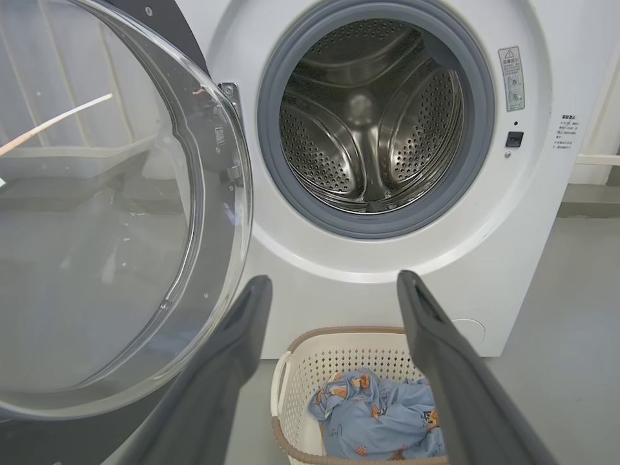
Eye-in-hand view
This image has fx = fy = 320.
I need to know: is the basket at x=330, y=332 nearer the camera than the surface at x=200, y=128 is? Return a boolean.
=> False
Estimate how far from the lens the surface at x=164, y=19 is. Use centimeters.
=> 28.2 cm.
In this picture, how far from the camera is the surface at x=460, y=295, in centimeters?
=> 52.8 cm.
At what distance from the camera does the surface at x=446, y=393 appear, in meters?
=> 0.067 m.
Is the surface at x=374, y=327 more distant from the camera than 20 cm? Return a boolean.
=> True
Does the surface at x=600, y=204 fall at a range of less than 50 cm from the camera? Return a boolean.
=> False
